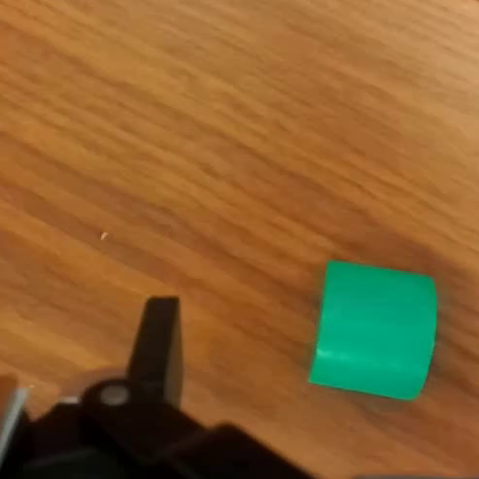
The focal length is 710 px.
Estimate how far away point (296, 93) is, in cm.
19.5
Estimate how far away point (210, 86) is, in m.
0.20
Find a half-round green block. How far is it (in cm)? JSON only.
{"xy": [373, 330], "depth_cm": 18.5}
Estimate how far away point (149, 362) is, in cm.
12.5
